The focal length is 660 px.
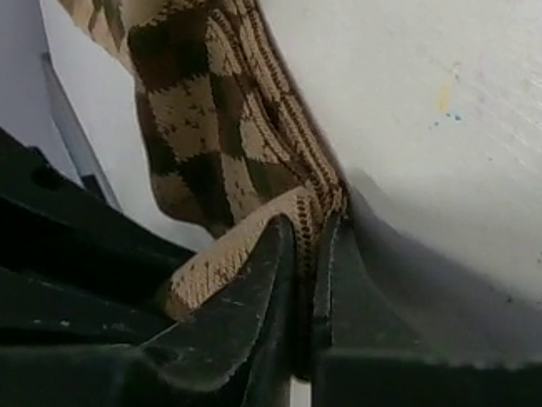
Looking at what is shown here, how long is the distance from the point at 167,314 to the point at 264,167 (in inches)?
2.06

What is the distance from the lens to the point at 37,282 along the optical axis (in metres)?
0.185

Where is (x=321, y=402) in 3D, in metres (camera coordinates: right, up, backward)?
(0.003, -0.010, -0.034)

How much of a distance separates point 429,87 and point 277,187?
5.8 centimetres

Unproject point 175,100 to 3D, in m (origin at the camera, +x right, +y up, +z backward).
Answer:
(-0.025, 0.027, -0.175)

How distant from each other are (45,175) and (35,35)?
52.5 centimetres

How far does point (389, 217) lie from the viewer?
13.4 cm

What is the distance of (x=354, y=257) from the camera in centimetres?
11.6

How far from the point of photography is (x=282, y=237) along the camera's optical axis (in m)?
0.128

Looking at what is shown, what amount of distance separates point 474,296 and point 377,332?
0.039 meters

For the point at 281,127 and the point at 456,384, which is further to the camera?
the point at 281,127

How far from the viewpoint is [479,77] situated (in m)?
0.096

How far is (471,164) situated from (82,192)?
13.5cm

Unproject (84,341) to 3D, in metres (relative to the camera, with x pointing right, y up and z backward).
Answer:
(-0.048, -0.036, -0.180)

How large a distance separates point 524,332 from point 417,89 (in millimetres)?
44

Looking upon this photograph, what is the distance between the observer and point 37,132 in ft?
2.429

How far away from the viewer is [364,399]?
3.3cm

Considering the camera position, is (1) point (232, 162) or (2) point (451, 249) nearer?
(2) point (451, 249)

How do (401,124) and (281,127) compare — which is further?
(281,127)

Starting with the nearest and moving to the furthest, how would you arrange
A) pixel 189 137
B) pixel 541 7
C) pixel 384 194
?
pixel 541 7 < pixel 384 194 < pixel 189 137

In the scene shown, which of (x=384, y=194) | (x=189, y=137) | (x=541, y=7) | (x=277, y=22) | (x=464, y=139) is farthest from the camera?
(x=189, y=137)

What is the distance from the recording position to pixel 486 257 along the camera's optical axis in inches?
4.26

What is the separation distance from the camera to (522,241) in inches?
3.87
